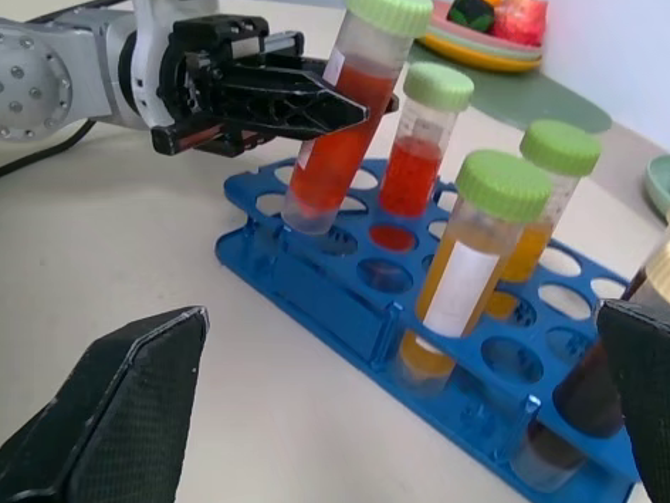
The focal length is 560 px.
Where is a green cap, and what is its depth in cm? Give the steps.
Pixel: (501, 182)
Edges: (462, 168), (546, 204)
Apparent span = √((546 - 462)² + (204 - 168)²) = 91 px
Actual span ≈ 3.2 cm
Distance = focal length × actual span / apparent span = 560 × 3.2 / 91 = 19.7 cm
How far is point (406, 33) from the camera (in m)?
0.217
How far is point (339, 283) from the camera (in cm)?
26.1
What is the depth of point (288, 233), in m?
0.270
